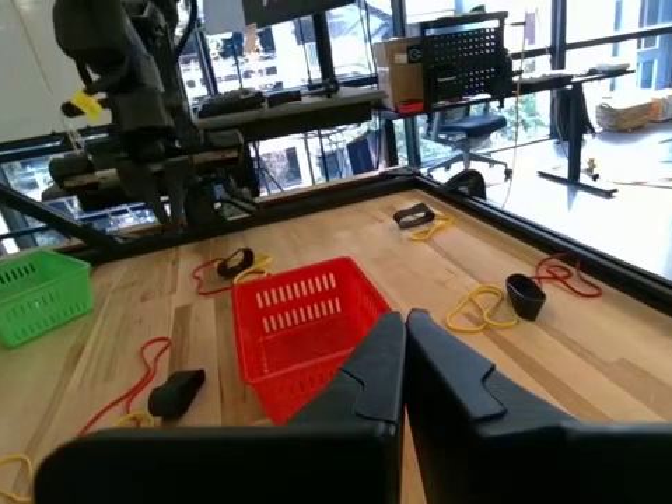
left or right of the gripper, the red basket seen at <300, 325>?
left

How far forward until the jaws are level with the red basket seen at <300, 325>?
28.7 cm

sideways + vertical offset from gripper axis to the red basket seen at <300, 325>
7.3 cm left / 16.0 cm down

